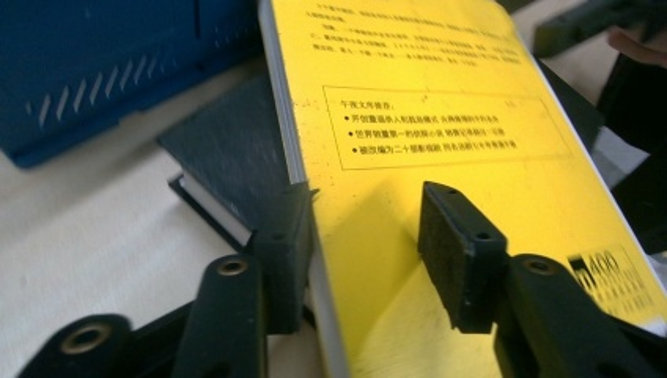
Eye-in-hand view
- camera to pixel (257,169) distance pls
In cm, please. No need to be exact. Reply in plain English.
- The z-distance from the camera to pixel (257,169) is 12 centimeters.
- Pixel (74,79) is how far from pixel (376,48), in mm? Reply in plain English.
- The direct distance between pixel (376,48) and pixel (74,79) works out to 117 millimeters.
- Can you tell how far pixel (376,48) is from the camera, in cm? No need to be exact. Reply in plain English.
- Looking through the camera, pixel (376,48) is about 15 centimeters away.
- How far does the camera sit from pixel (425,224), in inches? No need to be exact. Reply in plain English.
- The depth of pixel (425,224) is 4 inches.
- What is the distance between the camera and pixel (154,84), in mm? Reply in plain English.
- From where the picture was taken, pixel (154,84) is about 156 millimeters away.
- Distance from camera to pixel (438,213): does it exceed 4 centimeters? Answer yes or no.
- Yes.
